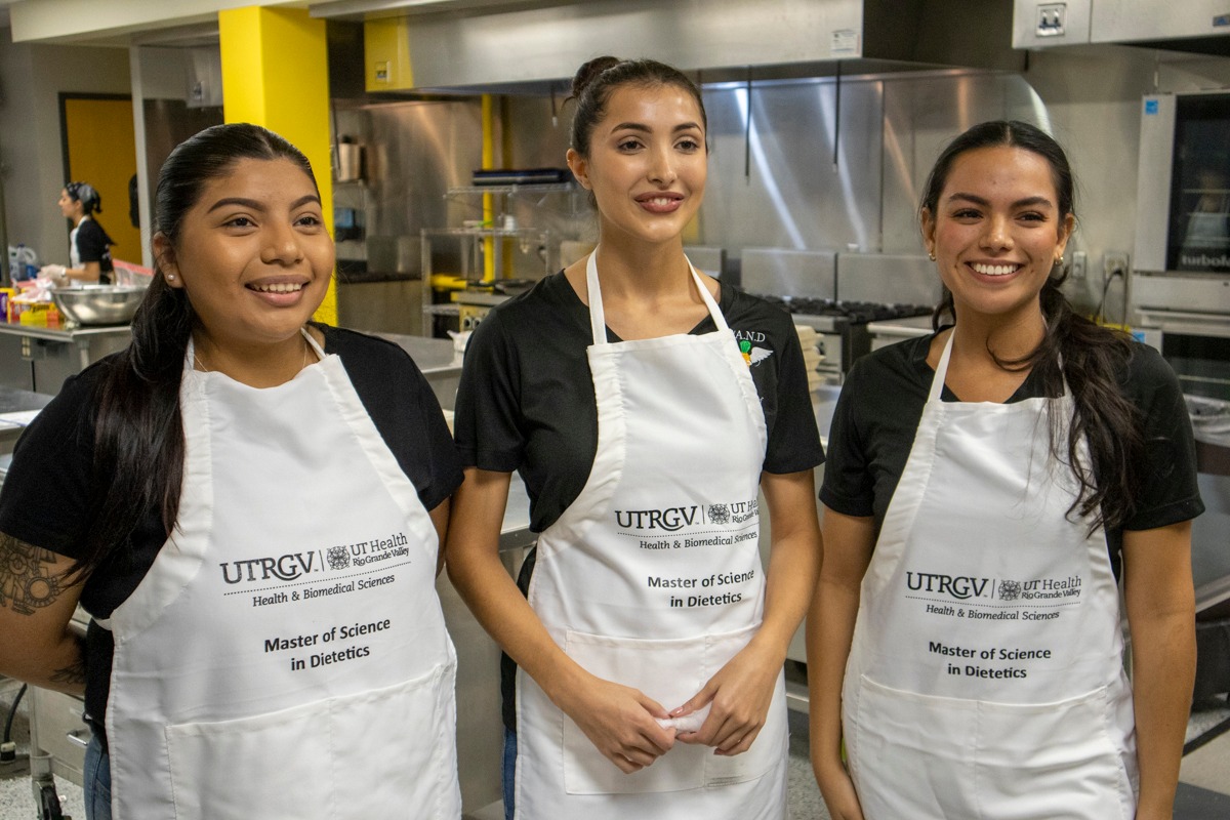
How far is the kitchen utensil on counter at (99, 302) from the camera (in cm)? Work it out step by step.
Endpoints: (51, 292), (146, 292)
Physical size ≈ 39.2 cm
Size in the image = 146 - 51 = 95 px
Focal length ≈ 1230 px
Distance = focal length * physical size / size in the image = 1230 * 39.2 / 95 = 507.5 cm
